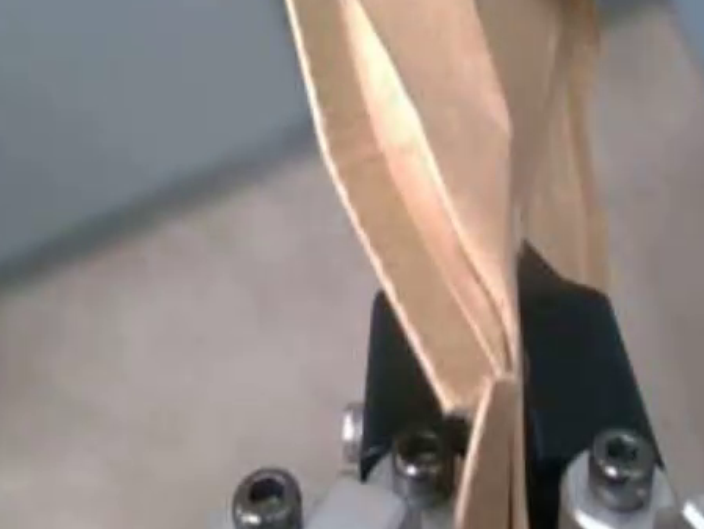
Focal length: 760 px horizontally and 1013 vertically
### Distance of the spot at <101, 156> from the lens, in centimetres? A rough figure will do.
Close to 96cm.

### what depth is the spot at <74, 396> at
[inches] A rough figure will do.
Close to 34in.

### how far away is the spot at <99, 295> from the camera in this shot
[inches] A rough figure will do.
Looks like 38in.

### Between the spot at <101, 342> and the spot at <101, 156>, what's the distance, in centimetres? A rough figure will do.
approx 18cm

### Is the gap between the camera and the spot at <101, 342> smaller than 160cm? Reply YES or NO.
YES

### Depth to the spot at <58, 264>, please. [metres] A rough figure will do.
The camera is 1.04m from the spot at <58, 264>.

